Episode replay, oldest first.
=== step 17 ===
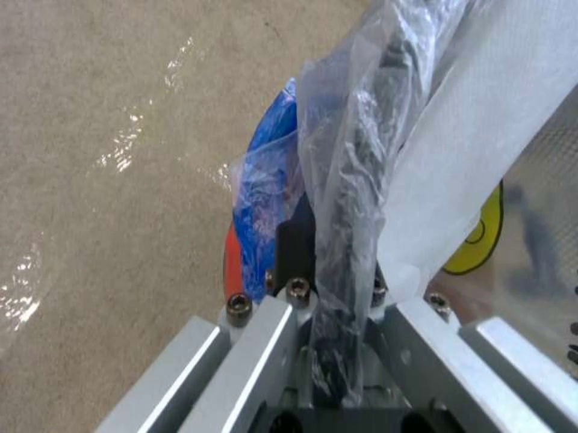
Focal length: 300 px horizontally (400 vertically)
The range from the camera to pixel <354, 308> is 8.7 cm.
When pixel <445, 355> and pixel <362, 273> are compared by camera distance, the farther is pixel <362, 273>.
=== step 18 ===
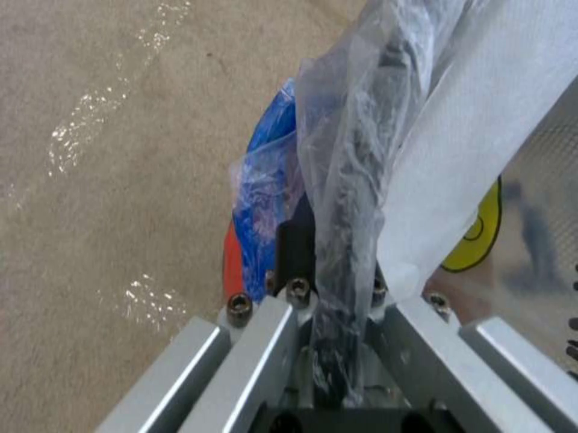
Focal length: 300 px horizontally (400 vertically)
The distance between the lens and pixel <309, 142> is 10.8 cm.
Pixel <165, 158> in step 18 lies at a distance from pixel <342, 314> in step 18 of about 39.2 cm.
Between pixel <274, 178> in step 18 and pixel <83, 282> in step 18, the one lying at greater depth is pixel <83, 282> in step 18.
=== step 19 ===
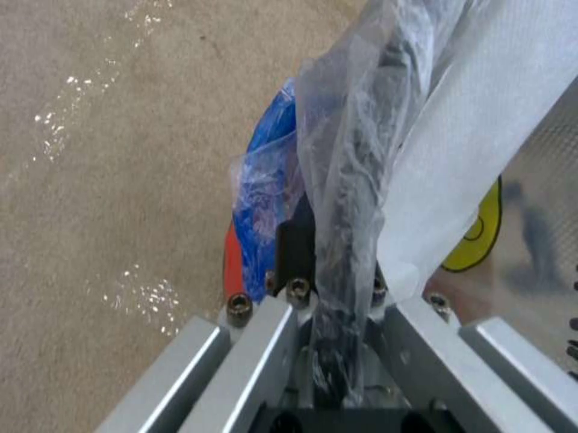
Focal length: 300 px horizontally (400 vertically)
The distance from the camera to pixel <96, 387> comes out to 28.9 cm.
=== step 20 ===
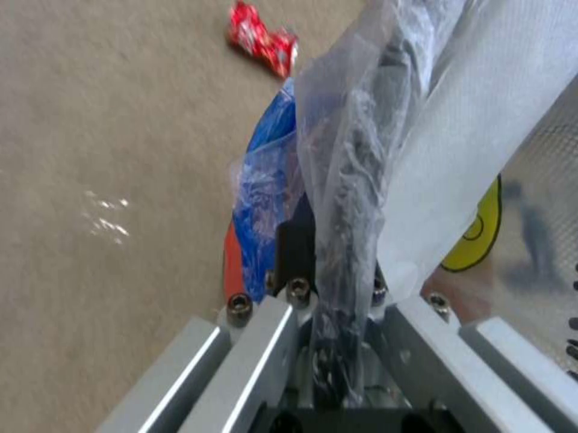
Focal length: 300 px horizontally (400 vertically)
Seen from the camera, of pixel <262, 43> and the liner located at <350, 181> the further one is pixel <262, 43>.
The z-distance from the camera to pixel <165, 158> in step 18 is 42.1 cm.
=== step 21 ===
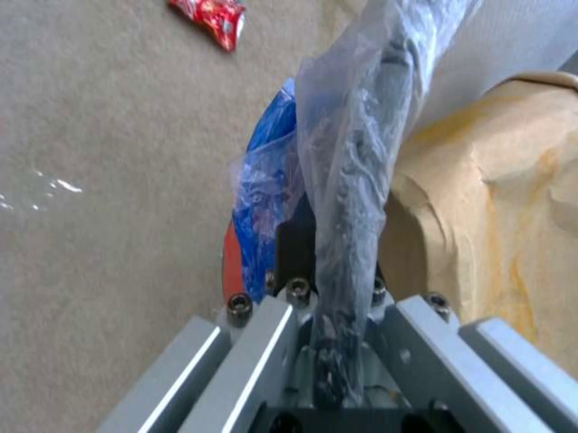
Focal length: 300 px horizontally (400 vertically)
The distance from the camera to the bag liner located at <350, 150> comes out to 8.7 cm.
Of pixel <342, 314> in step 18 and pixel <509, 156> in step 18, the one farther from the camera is pixel <509, 156> in step 18.
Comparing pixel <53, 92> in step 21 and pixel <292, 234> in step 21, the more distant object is pixel <53, 92> in step 21.
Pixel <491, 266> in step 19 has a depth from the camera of 21.0 cm.
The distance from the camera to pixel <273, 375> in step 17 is 7.5 cm.
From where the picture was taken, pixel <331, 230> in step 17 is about 8.7 cm away.
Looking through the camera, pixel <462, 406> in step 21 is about 6.0 cm away.
